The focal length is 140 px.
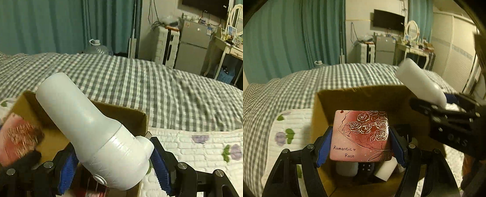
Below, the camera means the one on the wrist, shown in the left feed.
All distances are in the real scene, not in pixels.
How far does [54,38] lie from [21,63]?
110.6cm

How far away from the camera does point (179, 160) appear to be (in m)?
0.234

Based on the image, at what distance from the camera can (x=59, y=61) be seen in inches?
18.20

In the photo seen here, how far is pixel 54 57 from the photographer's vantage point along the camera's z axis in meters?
0.492

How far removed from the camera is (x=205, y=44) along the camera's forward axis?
1427mm

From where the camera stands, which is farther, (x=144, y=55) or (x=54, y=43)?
(x=144, y=55)

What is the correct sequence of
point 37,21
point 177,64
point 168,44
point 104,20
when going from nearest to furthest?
point 37,21 < point 168,44 < point 177,64 < point 104,20

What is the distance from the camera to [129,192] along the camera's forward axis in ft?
0.513

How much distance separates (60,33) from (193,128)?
1719 millimetres

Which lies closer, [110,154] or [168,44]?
[110,154]

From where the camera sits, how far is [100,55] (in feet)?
1.617

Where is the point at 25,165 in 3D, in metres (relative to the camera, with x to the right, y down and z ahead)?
(-0.089, 0.062, 0.091)

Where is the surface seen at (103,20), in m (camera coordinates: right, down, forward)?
(-0.274, -1.239, 1.891)

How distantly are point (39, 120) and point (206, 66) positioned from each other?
225.5 centimetres

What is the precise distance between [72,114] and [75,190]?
15.6cm

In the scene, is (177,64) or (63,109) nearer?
(63,109)

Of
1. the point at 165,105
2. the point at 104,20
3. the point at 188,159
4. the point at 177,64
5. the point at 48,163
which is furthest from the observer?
the point at 104,20

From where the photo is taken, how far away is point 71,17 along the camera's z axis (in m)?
1.557

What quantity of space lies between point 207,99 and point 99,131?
0.377 metres

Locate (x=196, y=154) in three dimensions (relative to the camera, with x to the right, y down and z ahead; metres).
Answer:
(0.162, 0.116, 0.239)

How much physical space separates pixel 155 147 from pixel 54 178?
74mm

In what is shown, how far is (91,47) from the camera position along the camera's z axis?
58.24 inches

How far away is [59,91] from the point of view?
8.6 cm
